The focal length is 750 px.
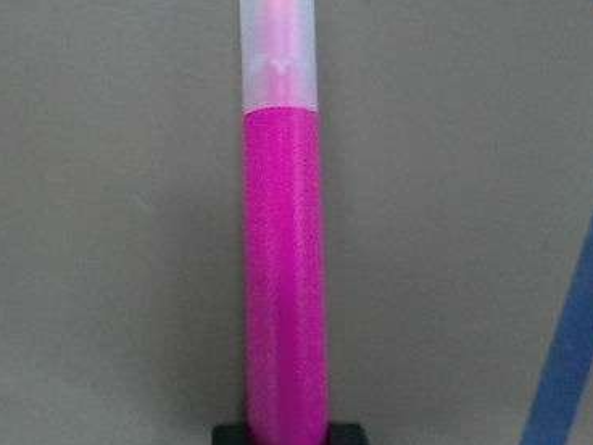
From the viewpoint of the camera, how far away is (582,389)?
16.9cm

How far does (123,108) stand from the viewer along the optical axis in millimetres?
160

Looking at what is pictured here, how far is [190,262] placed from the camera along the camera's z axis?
6.31 inches

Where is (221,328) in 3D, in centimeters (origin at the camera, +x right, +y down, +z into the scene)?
(-1.6, 2.3, 16.1)

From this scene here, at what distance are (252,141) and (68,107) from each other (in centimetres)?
4.1

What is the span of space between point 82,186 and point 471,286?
0.087 meters

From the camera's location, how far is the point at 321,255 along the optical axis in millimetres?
158

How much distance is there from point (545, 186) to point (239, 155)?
0.068 m

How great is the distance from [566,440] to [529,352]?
0.067 feet

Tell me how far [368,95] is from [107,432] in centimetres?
9.2

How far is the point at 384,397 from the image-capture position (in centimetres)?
16.4

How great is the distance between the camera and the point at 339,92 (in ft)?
0.544

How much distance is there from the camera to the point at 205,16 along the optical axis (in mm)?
163

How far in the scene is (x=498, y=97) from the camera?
6.70 inches

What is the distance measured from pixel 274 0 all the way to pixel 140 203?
52mm

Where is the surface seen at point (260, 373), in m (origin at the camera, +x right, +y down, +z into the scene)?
(-0.007, 0.030, 0.152)

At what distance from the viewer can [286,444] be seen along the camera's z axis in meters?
0.148

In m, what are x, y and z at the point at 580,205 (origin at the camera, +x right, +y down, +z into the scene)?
(0.062, -0.004, 0.171)
